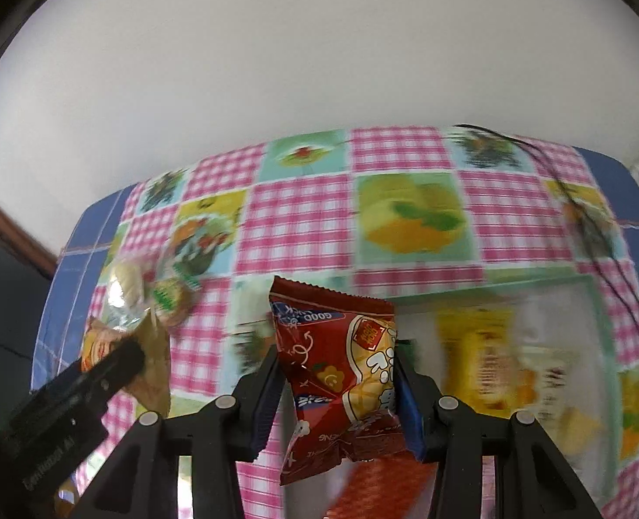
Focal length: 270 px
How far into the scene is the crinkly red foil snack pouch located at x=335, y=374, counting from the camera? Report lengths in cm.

8.8 centimeters.

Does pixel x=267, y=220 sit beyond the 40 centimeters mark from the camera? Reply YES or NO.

NO

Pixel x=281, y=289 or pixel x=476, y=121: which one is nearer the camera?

Should be pixel x=281, y=289.

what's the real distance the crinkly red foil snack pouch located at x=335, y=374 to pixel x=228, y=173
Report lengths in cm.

The distance is about 33.7 centimeters.

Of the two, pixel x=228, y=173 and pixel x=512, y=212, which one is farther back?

Pixel x=228, y=173, it's more distant.

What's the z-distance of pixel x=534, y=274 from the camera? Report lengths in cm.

Somewhere near 19.5 centimeters.

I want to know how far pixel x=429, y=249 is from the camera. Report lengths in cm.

Estimated at 23.1 centimeters.

